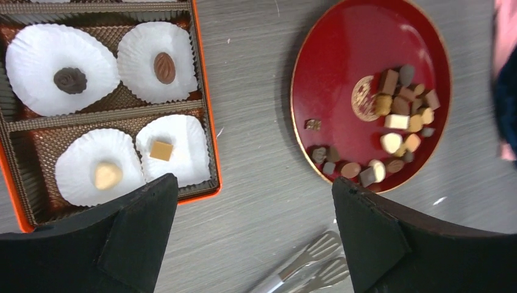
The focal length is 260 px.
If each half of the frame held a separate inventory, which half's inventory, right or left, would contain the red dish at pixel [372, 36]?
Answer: right
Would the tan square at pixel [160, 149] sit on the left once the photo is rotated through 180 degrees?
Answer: no
